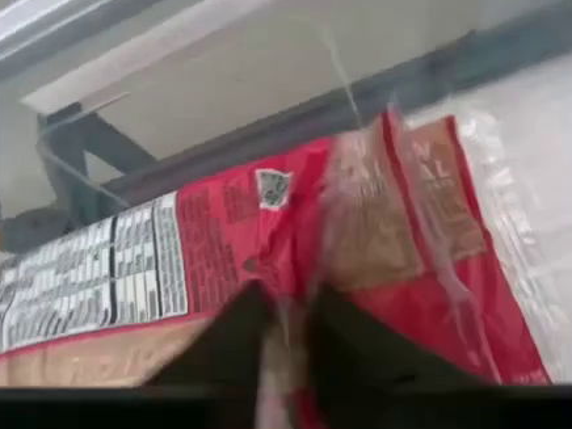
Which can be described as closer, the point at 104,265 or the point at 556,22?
the point at 104,265

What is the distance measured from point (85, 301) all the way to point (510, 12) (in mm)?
222

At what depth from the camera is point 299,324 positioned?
91 millimetres

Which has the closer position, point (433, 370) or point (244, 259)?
point (433, 370)

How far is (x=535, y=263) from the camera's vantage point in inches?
7.89

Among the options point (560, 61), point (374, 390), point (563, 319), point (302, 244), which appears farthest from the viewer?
point (560, 61)

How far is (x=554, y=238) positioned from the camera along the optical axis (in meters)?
0.200

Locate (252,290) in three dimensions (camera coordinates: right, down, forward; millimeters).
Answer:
(-8, 17, 94)

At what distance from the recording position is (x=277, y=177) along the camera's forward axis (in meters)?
0.101

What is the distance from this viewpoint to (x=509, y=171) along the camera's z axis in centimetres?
21.1

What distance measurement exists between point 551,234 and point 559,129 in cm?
5.0

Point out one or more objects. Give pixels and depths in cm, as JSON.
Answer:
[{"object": "top bag", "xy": [219, 270], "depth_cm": 9.9}]

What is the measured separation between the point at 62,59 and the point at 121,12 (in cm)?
2.8

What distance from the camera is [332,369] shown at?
0.267 feet

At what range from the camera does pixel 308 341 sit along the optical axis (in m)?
0.098

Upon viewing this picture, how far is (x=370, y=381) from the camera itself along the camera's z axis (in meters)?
0.063

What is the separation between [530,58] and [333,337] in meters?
0.202

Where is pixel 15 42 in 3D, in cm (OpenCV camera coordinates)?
(-8.5, -5.4, 12.8)
